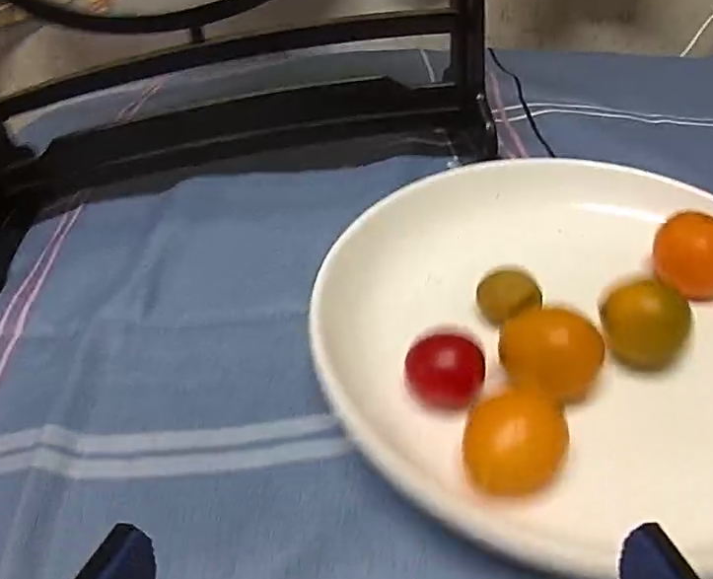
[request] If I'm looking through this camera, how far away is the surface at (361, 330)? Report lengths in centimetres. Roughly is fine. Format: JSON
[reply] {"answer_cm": 26}
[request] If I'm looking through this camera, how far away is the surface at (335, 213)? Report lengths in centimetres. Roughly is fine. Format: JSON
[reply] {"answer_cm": 37}
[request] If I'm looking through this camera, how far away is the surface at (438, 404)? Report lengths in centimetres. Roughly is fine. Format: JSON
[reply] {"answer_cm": 22}
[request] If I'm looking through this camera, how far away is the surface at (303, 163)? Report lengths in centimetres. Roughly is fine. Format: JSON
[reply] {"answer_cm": 43}
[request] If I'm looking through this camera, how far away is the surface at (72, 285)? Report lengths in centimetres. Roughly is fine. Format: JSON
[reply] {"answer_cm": 34}
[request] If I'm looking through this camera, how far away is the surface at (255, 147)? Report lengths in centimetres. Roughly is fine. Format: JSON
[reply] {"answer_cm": 40}
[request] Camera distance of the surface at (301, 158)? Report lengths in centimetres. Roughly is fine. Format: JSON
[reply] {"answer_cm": 43}
